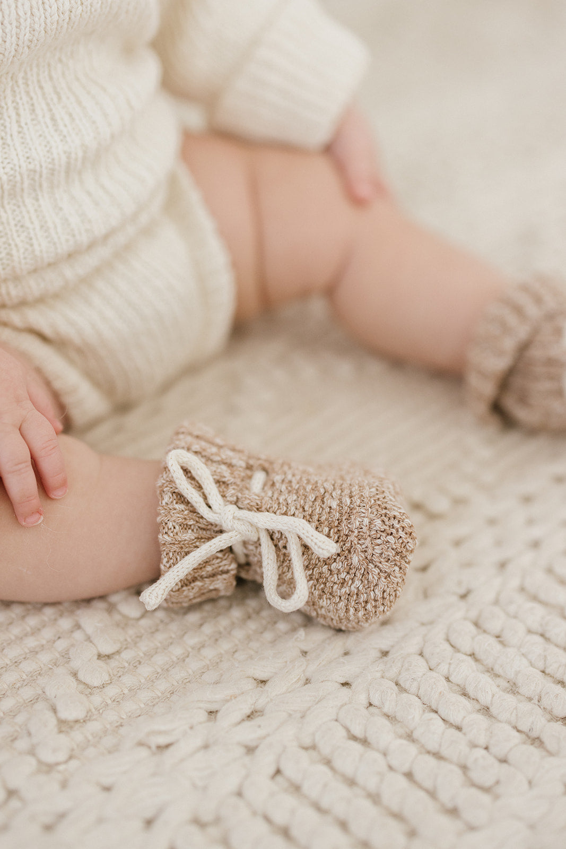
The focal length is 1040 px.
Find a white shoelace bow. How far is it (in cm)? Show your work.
Position in the image: (238, 535)
Opposite edges: (167, 465), (303, 567)
Size in pixels = sqrt((303 - 167)^2 + (567 - 465)^2) = 170 px
Physical size: about 6.3 cm
Distance from the camera = focal length * physical size / size in pixels = 1040 * 6.3 / 170 = 38.5 cm
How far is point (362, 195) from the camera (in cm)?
51.6
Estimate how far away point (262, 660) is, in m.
0.39
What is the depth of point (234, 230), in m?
0.50
